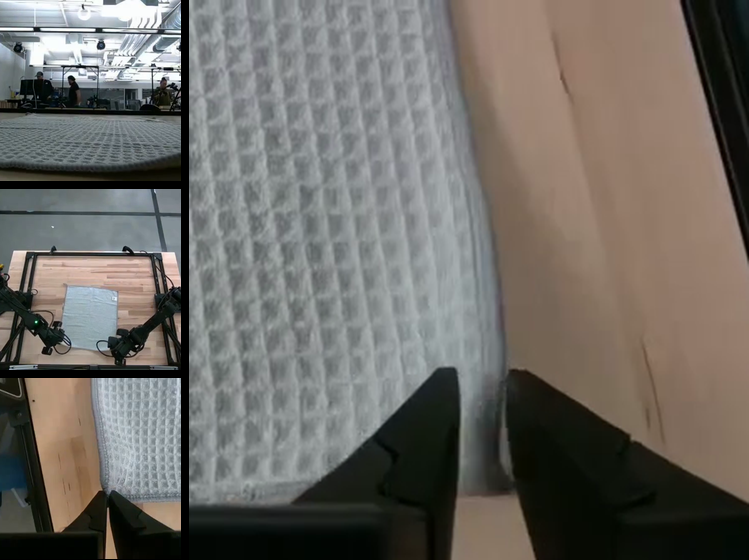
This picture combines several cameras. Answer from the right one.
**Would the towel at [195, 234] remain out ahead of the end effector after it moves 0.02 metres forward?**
yes

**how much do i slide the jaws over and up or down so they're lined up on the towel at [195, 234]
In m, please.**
0.068 to the left and 0.027 up

